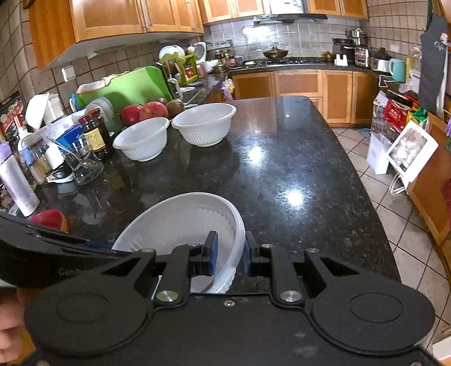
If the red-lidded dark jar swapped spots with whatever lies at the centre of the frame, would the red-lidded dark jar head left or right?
right
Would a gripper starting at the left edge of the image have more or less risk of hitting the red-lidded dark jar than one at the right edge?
more
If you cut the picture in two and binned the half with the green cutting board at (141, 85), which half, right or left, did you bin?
left
